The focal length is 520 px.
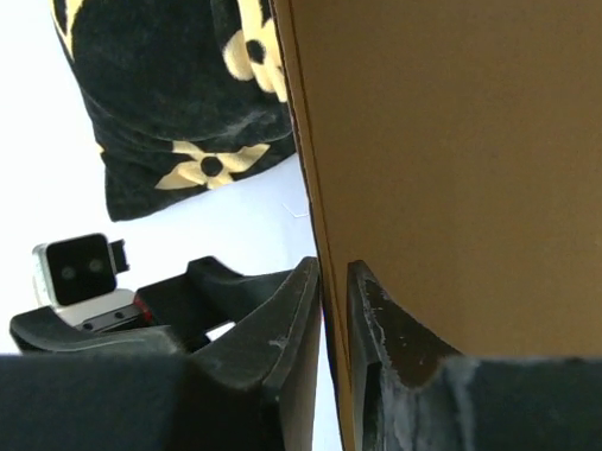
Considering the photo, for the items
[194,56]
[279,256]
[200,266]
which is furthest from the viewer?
[279,256]

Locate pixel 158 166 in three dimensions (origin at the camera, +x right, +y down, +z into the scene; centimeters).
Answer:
(-17.9, -7.5, 66.2)

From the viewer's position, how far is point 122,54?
52.2 centimetres

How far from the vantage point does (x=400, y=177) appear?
0.179 metres

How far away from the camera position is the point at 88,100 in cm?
59.1

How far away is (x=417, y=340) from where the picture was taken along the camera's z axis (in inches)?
3.41

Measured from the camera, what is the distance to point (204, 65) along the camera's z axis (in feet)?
1.647

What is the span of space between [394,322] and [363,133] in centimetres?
9.4

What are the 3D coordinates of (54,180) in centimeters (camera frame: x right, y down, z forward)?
(-33.1, -6.0, 71.1)

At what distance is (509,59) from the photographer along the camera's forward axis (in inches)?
6.74

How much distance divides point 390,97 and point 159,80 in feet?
1.346

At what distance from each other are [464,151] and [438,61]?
33mm

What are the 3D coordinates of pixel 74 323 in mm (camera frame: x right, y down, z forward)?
(-132, 57, 311)

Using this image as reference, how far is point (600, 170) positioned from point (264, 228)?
535 mm

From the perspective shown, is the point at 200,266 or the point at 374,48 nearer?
the point at 374,48

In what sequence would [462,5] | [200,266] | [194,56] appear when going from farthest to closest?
1. [194,56]
2. [200,266]
3. [462,5]

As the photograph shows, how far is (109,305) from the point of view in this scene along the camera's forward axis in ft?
1.093

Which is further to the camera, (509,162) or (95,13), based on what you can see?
(95,13)

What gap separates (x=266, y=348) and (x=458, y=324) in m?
0.127

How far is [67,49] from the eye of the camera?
0.549 metres

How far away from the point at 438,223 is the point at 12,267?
709 millimetres

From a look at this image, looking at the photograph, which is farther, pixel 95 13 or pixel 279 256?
pixel 279 256

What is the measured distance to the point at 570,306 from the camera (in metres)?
0.190
